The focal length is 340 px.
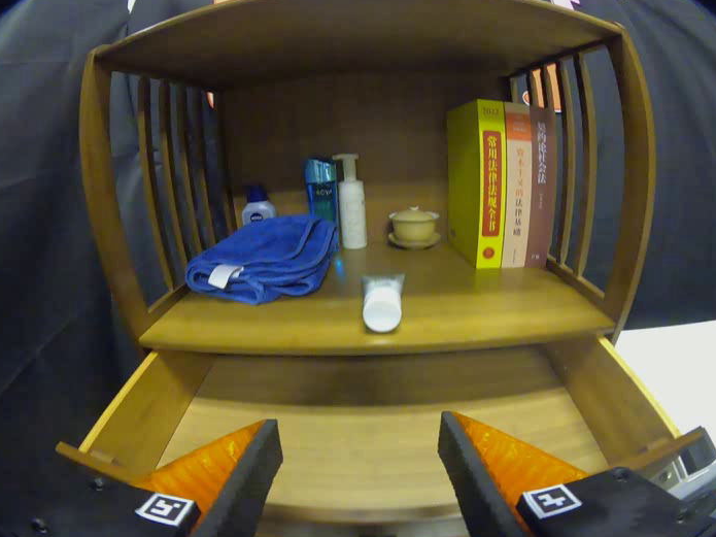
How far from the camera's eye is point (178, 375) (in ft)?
1.29

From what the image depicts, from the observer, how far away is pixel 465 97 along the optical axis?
54.3 centimetres

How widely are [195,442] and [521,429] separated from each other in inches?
16.25

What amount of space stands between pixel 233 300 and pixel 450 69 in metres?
0.59

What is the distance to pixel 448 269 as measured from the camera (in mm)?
498

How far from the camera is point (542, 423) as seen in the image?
1.094ft

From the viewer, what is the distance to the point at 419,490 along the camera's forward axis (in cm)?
27.3

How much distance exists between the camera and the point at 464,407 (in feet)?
1.26

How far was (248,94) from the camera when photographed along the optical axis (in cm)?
55.8

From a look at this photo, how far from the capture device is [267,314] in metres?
0.40

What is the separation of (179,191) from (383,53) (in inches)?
16.27

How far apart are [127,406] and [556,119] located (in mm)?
725

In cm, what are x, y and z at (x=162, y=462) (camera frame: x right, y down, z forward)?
(-24.7, 27.1, 29.9)

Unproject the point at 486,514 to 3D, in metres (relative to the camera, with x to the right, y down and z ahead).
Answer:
(0.037, 0.078, 0.064)

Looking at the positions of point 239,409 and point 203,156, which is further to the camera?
point 203,156

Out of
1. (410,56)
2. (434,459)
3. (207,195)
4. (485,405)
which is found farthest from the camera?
(207,195)

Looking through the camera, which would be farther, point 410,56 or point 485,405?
point 410,56

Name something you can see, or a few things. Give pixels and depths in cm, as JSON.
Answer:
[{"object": "tube", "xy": [382, 303], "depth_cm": 33.7}, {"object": "countertop", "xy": [493, 317], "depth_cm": 35.5}, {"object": "open drawer", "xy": [360, 451], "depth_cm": 33.2}]
